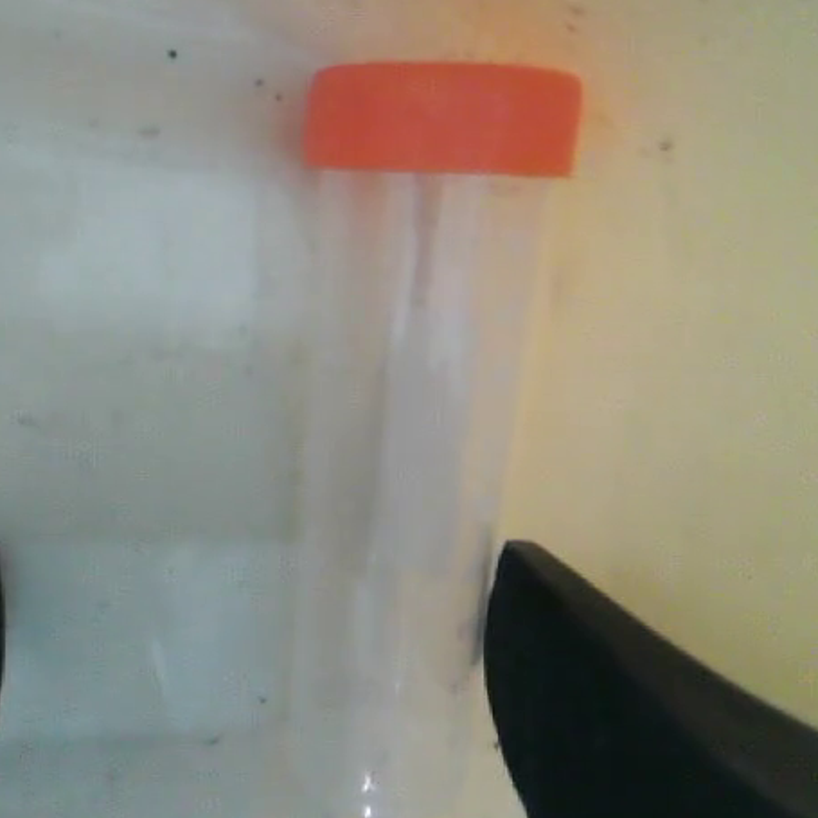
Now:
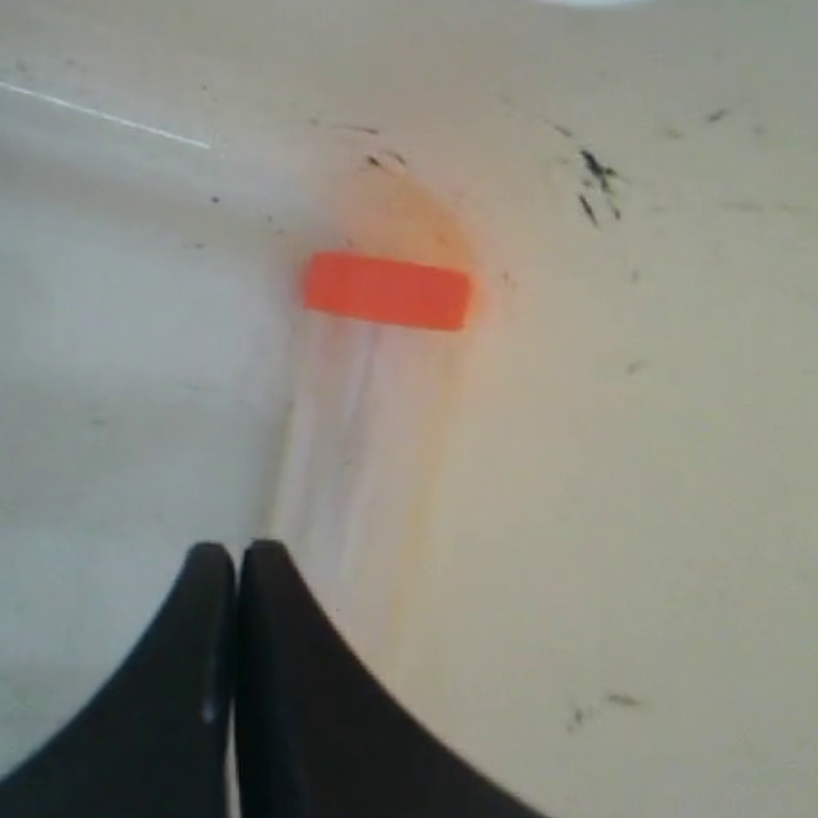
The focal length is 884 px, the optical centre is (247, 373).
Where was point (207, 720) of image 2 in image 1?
on the gripper
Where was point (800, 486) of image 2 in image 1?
out of view
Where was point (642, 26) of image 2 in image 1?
out of view
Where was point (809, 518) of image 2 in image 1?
out of view
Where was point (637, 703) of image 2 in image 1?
out of view
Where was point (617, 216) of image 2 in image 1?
out of view
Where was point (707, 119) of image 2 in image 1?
out of view
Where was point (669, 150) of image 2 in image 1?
out of view
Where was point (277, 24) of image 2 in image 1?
out of view
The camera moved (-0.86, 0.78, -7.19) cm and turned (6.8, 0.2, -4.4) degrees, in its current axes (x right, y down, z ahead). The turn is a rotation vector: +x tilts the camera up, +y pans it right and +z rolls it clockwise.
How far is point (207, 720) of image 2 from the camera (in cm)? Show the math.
In image 1: it moves with the camera, so can't triangulate
Depth by eye ≈ 7.6 cm
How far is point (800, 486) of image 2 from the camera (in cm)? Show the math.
In image 1: out of view, so can't triangulate
Depth by eye ≈ 11.9 cm
